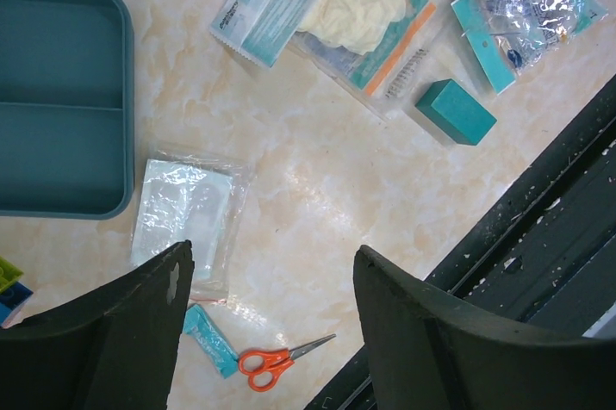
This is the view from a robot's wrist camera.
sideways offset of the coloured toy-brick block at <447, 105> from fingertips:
Right: 13.1 centimetres.
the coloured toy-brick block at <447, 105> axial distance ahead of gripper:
15.3 centimetres.
